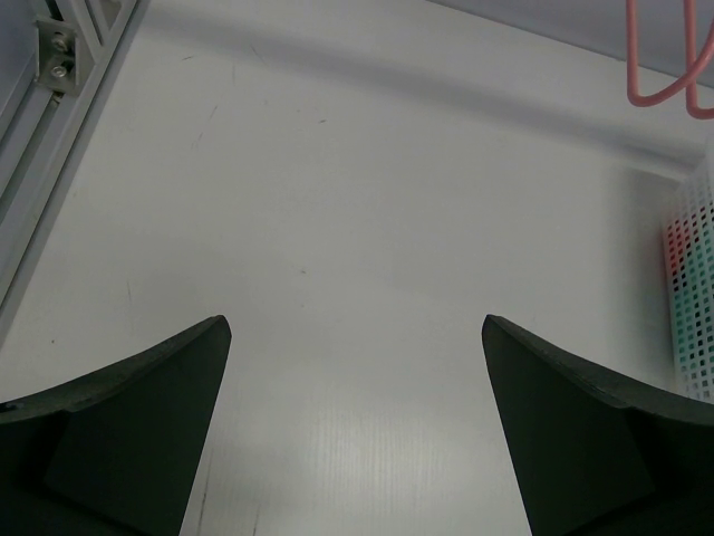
Can you tell if the spot at pixel 156,355 is more than 21 centimetres away from the camera? -> no
Is the spot at pixel 393,168 less than 20 centimetres from the camera? -> no
Depth ordering question: the spot at pixel 257,188 in front of the spot at pixel 635,68 relative to the camera? -> yes
What is the depth value of the spot at pixel 224,503? Roughly is fine. Write numbers in words. -> thirty-three centimetres
Quick check: how far is the spot at pixel 635,68 from the spot at pixel 257,188? Roughly is fine. Write numbers in words. -> sixty-two centimetres
The spot at pixel 116,516 and the spot at pixel 156,355: distance? Roughly is fine. Write numbers in words. -> three centimetres
Could you estimate how far the spot at pixel 582,370 is from the camera? Roughly is fine. Write numbers in words. -> ten centimetres
Tell me the distance between the camera and the spot at pixel 116,516. Roughly is fine. Write numbers in words. -> eight centimetres
